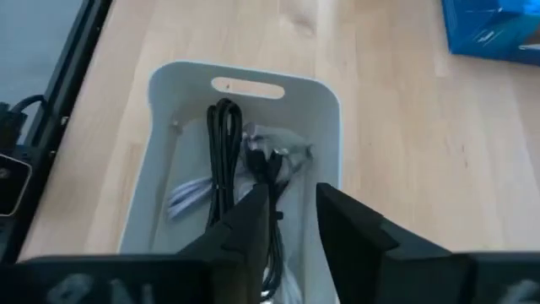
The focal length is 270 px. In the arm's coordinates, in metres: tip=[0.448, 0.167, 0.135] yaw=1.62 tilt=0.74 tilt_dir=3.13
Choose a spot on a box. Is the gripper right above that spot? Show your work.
Box: pixel (492, 25)
Spot straight below the gripper: (274, 229)
Gap right in the picture ≈ 0.229 m
Gap up in the picture ≈ 0.206 m
Picture right, in the arm's axes = (cos(yaw), sin(yaw)) = (cos(1.62), sin(1.62)) = (-0.049, 0.999)
Picture up, in the arm's axes = (-sin(yaw), cos(yaw)) = (-0.999, -0.049)
Move = gap right × picture right + gap up × picture up = 0.229 × (-0.049, 0.999) + 0.206 × (-0.999, -0.049) = (-0.217, 0.219) m
New position = tip + move = (0.448, 0.167) + (-0.217, 0.219) = (0.231, 0.386) m
Length of the move = √((-0.217)² + 0.219²) = 0.308 m
Lined up (within 0.02 m)? 0.308 ≥ 0.02, so no
